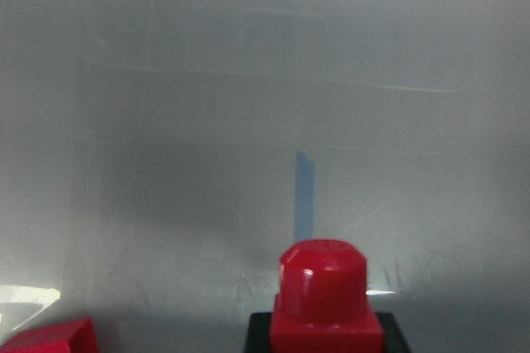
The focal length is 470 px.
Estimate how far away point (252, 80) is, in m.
0.25
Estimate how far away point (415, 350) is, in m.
0.25
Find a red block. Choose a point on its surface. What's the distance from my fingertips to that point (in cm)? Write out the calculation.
Where the fingertips would meet: pixel (325, 336), depth ~ 16.0 cm
Red block: pixel (326, 336), depth ~ 13.7 cm
Forward = object depth - fingertip depth = 13.7 - 16.0 = -2.3 cm
Right of the fingertips ~ -0.2 cm
Down from the fingertips ~ -0.9 cm
Straight-line distance = sqrt(forward**2 + right**2 + down**2) = sqrt((-2.3)**2 + (-0.2)**2 + (-0.9)**2) = 2.5 cm
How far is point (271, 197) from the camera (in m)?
0.25
